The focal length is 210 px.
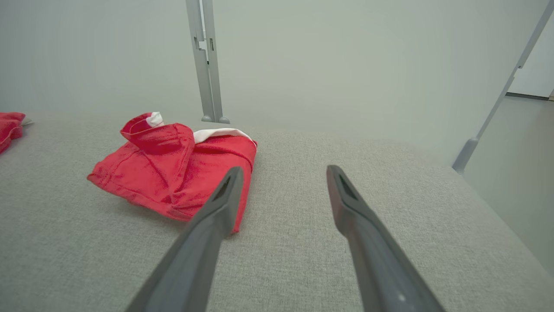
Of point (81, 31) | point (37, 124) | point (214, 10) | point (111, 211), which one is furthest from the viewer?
point (81, 31)

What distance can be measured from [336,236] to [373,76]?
2.071 feet

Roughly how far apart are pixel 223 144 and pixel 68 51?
0.88 m

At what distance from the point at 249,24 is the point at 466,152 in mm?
920

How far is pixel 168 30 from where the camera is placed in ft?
2.19

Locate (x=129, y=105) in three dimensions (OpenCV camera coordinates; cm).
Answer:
(-56.9, -19.6, 82.0)

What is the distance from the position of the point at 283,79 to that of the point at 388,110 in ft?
1.25

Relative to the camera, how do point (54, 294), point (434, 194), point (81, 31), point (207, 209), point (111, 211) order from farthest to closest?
point (81, 31) > point (434, 194) > point (111, 211) > point (54, 294) > point (207, 209)

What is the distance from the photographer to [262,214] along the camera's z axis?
250 mm

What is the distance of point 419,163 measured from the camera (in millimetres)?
376

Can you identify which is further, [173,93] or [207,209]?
[173,93]

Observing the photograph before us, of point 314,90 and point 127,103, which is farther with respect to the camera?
point 127,103

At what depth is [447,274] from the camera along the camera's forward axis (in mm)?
205

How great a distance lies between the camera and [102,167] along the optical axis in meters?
0.22

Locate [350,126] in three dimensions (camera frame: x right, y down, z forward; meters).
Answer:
(0.275, -0.112, 0.796)

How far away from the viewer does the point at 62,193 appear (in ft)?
0.84

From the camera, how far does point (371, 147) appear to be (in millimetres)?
410

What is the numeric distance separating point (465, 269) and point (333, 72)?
0.62 meters

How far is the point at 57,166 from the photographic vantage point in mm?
299

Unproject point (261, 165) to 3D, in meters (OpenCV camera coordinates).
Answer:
(-0.023, 0.014, 0.327)

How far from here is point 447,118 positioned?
2.457 feet

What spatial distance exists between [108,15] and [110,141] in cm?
56.8

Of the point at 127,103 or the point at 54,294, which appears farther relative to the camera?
the point at 127,103
